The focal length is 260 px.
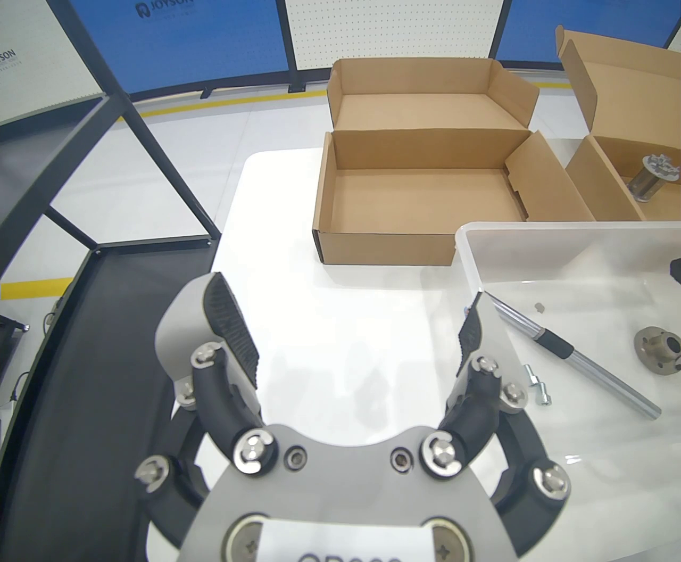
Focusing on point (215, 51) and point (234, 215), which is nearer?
point (234, 215)

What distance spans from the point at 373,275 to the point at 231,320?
247 mm

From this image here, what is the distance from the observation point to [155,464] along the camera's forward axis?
69mm

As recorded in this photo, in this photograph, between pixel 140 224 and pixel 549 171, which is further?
pixel 140 224

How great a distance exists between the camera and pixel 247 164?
45.7 centimetres

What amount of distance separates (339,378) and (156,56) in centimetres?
209.6

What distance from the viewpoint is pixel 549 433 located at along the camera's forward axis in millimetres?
234

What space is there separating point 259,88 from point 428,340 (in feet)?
6.761

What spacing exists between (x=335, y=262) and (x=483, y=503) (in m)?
0.294

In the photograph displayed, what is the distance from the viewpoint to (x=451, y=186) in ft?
1.322

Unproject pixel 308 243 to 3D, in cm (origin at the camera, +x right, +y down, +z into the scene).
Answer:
(-3.7, -5.5, 36.0)

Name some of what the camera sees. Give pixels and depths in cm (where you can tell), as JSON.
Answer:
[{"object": "bin", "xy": [463, 238], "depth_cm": 24.1}, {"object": "flange", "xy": [657, 346]}]

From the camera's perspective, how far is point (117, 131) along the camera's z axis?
5.147ft

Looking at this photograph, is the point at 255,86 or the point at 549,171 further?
the point at 255,86

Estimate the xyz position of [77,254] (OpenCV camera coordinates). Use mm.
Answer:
(-1164, -126, 1085)

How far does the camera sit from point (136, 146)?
1459 millimetres

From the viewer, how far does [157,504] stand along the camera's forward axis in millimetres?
62

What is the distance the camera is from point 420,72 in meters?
0.475
